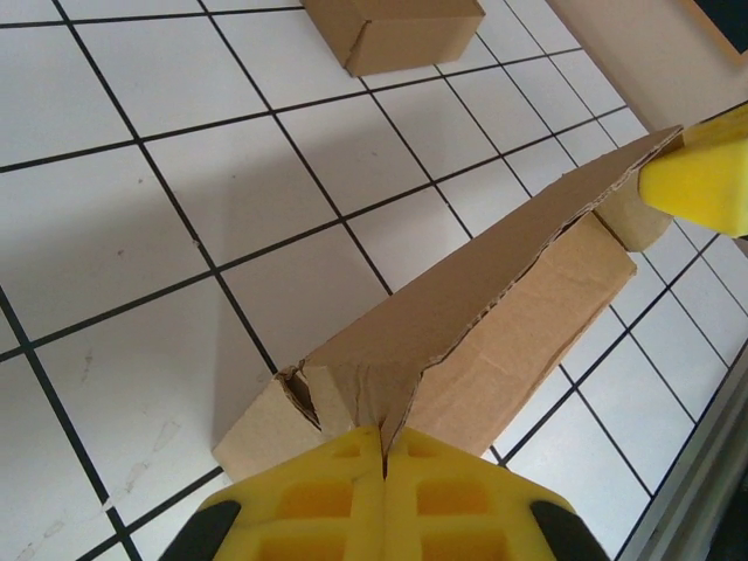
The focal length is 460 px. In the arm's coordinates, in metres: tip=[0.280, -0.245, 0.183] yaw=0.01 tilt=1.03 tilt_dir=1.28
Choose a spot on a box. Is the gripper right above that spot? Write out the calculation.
Box: pixel (375, 35)
Going straight down, the gripper lands at: (227, 498)
Error right in the image: about 0.058 m
Error up in the image: about 0.342 m
Image right, in the arm's axes = (cos(yaw), sin(yaw)) = (cos(0.01), sin(0.01)) = (1.000, 0.010)
Image up, in the arm's axes = (-sin(yaw), cos(yaw)) = (-0.010, 1.000)
Move = error right * image right + error up * image up = 0.058 * (1.000, 0.010) + 0.342 * (-0.010, 1.000) = (0.055, 0.343) m
New position = tip + move = (0.280, -0.245) + (0.055, 0.343) = (0.335, 0.098) m
Length of the move = sqrt(0.055^2 + 0.343^2) = 0.347 m
Lined up (within 0.02 m)? 0.347 >= 0.02, so no
